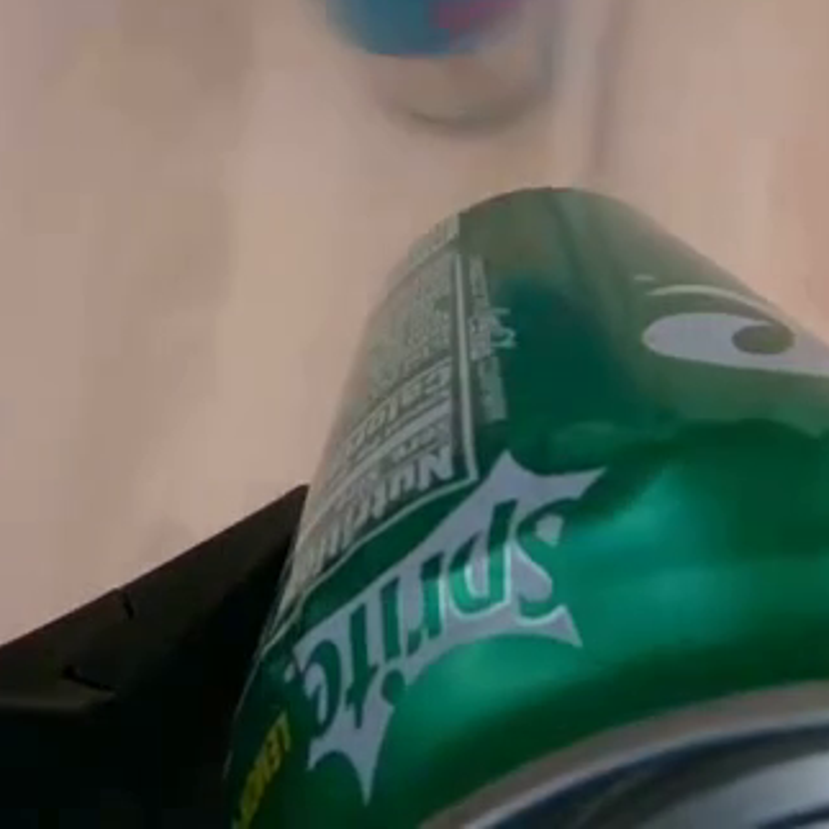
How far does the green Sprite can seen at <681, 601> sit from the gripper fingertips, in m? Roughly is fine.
I estimate 0.06 meters.
